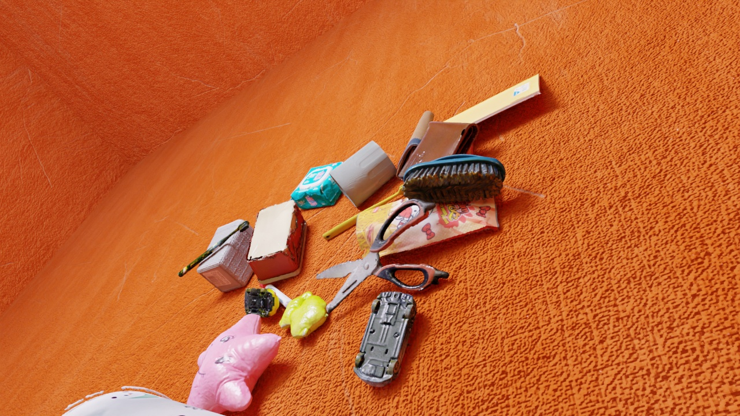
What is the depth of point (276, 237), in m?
0.96
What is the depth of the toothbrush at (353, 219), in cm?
95.0
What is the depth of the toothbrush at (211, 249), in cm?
103.1
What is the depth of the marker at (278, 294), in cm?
92.3
